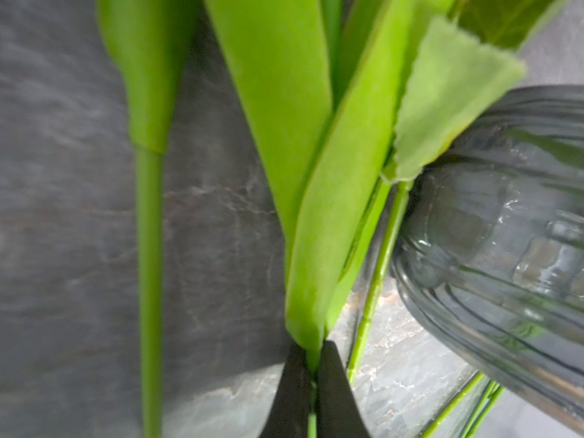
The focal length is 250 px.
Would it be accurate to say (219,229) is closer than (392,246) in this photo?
Yes

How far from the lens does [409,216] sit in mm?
91

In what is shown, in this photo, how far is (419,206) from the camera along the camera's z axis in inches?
3.43

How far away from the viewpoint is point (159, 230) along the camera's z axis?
2.45 inches

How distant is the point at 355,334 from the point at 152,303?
88 mm

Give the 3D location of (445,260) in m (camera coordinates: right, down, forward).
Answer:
(0.051, 0.013, 0.078)

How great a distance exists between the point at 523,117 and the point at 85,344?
0.433ft

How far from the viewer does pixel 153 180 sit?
58 mm

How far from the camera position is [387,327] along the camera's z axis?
0.417ft

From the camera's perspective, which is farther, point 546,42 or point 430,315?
point 546,42

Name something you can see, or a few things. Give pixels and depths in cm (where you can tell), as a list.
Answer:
- tulip stem (313,265)
- purple vase (522,227): 6.3 cm

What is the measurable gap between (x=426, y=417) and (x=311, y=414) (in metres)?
0.192

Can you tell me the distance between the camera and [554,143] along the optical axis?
6.0 cm

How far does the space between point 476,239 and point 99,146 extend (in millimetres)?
99

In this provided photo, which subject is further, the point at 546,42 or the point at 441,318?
the point at 546,42

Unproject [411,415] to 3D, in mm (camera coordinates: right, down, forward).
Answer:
(91, 140, 183)

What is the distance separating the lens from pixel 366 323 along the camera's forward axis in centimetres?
11.1

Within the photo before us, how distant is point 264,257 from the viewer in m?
0.079
